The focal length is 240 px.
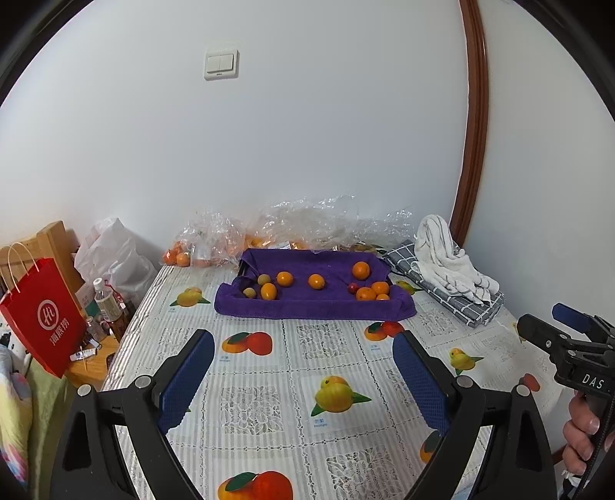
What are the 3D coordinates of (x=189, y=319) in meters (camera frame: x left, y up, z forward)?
(0.215, -0.097, 0.401)

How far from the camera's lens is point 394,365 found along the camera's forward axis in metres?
0.34

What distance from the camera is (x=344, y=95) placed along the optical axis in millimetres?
502

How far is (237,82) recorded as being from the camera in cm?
44.8

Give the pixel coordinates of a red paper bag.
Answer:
(42, 319)

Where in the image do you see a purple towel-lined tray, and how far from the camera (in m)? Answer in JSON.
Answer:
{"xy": [308, 304], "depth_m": 0.416}

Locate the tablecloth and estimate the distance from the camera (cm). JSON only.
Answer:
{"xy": [308, 385], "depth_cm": 30.6}

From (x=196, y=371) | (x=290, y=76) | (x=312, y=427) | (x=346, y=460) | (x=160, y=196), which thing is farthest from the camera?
(x=160, y=196)

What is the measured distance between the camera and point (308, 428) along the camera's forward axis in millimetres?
247

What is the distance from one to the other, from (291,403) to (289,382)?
35 mm

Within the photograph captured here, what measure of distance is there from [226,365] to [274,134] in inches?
21.32

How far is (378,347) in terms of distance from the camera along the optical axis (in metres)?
0.37

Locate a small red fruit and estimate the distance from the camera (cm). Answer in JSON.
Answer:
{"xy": [352, 287], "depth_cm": 49.3}

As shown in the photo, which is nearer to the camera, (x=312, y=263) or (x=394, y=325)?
(x=394, y=325)

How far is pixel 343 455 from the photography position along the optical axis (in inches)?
8.40

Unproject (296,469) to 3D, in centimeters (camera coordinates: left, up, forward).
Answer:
(0.9, -23.0, 19.7)

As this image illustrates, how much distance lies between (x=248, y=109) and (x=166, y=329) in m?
0.54

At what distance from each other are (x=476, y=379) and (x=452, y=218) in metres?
0.64

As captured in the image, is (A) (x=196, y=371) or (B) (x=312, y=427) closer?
(A) (x=196, y=371)

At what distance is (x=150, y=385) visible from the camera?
0.205 feet

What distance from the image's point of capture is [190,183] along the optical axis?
574mm
